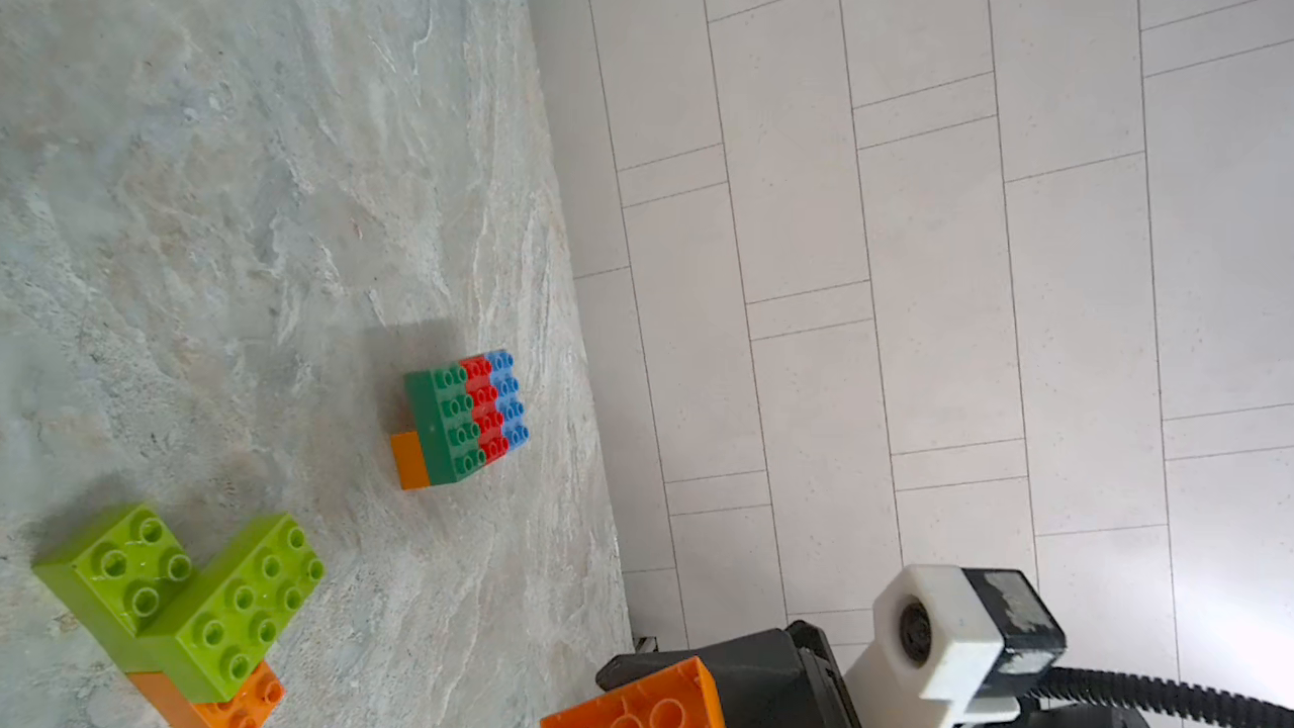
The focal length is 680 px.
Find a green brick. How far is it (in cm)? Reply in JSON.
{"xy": [214, 630], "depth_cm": 23.9}
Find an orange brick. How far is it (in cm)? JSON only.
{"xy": [214, 727], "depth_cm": 25.4}
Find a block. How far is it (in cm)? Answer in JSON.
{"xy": [659, 719], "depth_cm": 22.3}
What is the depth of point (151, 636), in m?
0.228
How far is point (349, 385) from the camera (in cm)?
36.8
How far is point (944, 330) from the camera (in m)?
0.654
